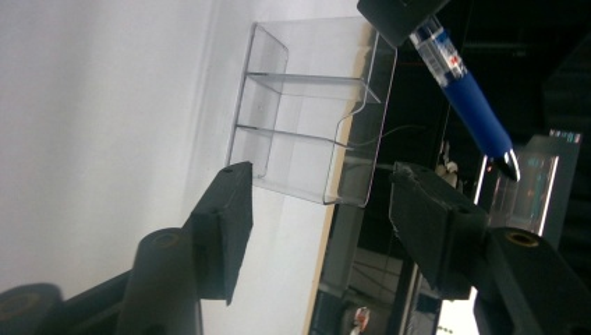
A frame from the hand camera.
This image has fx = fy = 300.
Estimate, in the real 3D scene, the distance from the organizer at pixel (317,80) to the blue pen at pixel (430,38). Tell me briefly.
Answer: About 99 millimetres apart.
How wide does the hand have to open to take the organizer? Tell me briefly.
Answer: 115 millimetres wide.
Where along the depth axis is the organizer, counting from the camera? Answer in a sentence.
Answer: I'd estimate 207 millimetres.
